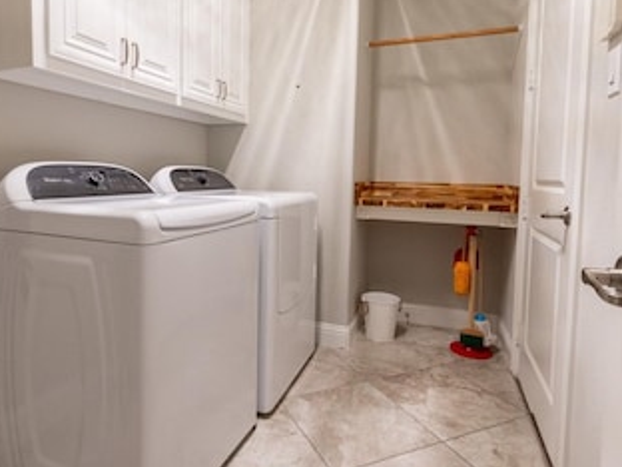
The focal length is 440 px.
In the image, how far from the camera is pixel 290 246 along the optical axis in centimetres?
184

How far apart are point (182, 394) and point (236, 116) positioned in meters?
1.55

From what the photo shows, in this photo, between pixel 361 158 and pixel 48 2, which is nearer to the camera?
pixel 48 2

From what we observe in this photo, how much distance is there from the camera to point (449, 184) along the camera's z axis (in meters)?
2.82

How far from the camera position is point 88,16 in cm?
126

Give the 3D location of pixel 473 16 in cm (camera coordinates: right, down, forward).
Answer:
(98, -136, 269)

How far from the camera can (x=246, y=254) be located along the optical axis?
4.83 ft

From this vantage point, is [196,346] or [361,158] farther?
[361,158]

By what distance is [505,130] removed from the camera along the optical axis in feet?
8.89

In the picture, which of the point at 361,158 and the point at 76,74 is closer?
the point at 76,74

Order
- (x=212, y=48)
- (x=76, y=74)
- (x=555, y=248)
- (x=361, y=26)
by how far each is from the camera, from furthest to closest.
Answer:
(x=361, y=26)
(x=212, y=48)
(x=555, y=248)
(x=76, y=74)

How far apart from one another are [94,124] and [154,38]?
17.0 inches

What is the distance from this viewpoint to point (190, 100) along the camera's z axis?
1862 millimetres

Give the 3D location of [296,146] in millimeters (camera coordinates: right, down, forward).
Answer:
(-107, -508, 2431)

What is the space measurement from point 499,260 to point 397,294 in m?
0.65

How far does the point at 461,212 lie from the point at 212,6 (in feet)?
5.36

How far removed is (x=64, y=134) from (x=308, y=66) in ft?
4.38

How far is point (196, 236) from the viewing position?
117 cm

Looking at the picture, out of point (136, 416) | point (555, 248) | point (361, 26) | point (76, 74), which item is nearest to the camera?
point (136, 416)

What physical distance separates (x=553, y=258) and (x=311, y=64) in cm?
151

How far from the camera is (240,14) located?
2242 mm

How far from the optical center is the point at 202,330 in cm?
124

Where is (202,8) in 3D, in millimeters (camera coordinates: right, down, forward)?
(-515, -1045, 1882)
